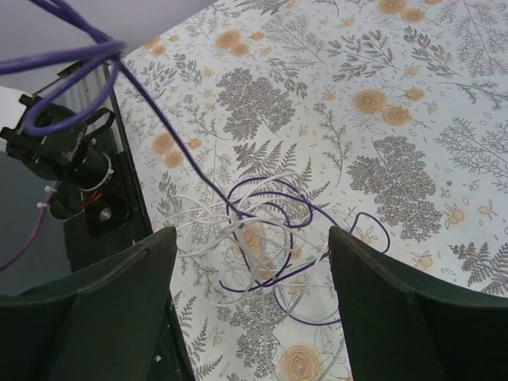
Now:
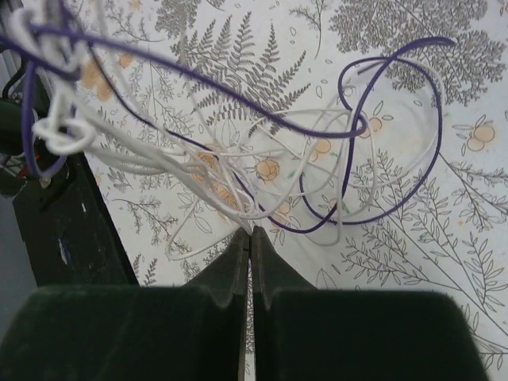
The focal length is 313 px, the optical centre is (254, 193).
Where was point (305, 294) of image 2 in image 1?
on the gripper
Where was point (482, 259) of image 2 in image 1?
hidden
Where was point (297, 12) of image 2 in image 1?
[327, 154]
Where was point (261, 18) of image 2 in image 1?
[303, 150]
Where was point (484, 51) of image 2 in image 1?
[431, 214]
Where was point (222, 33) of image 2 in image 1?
[274, 150]
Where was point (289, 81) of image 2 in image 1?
[316, 197]
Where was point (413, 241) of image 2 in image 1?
hidden
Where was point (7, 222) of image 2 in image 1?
[53, 239]
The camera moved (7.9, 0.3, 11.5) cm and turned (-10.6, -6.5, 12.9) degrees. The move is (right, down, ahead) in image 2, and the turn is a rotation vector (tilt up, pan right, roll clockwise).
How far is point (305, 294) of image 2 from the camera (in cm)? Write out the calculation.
In image 1: it moves with the camera, so can't triangulate
Estimated depth ≈ 3.4 cm
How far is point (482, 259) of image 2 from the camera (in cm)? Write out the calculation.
In image 1: hidden, so can't triangulate
Estimated depth ≈ 16.9 cm
